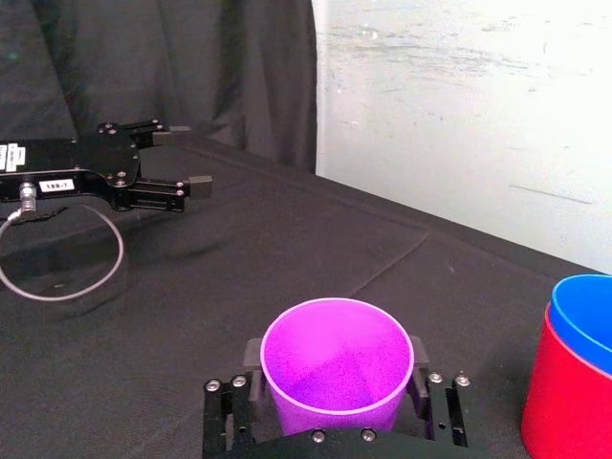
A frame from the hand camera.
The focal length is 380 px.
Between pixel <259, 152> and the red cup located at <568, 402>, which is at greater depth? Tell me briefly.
Pixel <259, 152> is farther.
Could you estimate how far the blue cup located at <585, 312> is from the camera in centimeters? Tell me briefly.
I'd estimate 19.3 centimetres.
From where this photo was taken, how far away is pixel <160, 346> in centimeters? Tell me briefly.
It's about 26.6 centimetres away.
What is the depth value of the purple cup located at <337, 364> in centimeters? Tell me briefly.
Around 19.1 centimetres.
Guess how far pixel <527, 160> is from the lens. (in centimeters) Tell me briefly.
Roughly 61.4 centimetres.
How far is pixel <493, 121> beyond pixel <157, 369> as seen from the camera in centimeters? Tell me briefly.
Roughly 38.0 centimetres.
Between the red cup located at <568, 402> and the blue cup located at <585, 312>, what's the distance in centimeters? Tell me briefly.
About 5.2 centimetres, straight-line.
